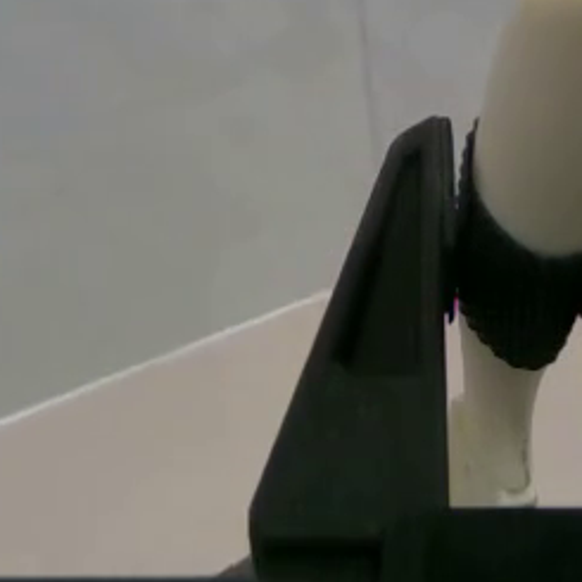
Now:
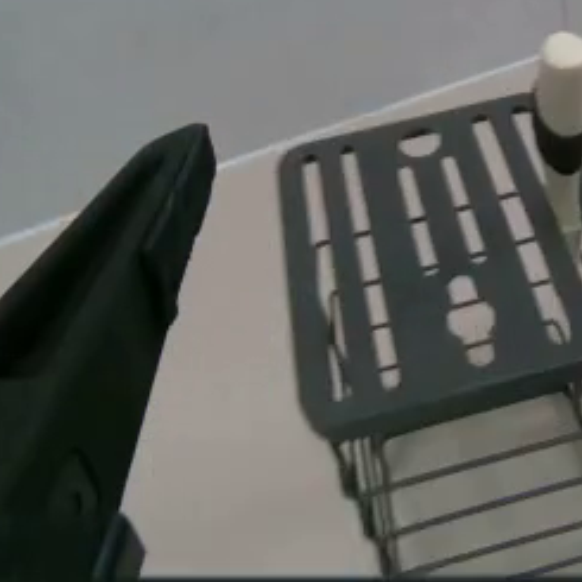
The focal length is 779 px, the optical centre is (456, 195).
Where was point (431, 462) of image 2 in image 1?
out of view
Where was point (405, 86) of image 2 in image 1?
[206, 308]
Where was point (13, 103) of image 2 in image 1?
out of view
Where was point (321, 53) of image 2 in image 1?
[107, 282]
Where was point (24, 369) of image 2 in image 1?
on the gripper
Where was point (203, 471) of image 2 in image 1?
out of view
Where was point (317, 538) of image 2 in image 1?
out of view
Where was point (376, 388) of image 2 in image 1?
out of view
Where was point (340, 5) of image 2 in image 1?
[131, 231]
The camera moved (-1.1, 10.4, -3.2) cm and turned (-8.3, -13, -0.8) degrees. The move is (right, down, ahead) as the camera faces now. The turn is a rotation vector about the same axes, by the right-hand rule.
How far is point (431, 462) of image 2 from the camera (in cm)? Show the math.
Match in image 1: out of view, so can't triangulate
Estimated depth: about 44.6 cm
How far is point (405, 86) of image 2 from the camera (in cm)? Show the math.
Match in image 1: (206, 308)
Lens distortion: small
Corrected for the turn = (206, 308) rotated by (8.3, 13, 0.8) degrees = (392, 189)
Parallax in y = 189 - 86 = 103 px
Pixels from centre = 189 - 195 = -6 px
Depth = (focal length * move down - pixels from centre * move ahead) / parallax = (779 * 10.4 - (-6) * (-3.2)) / 103 = (8101.6 - 19.2) / 103 = 8082.4 / 103 = 78.5 cm
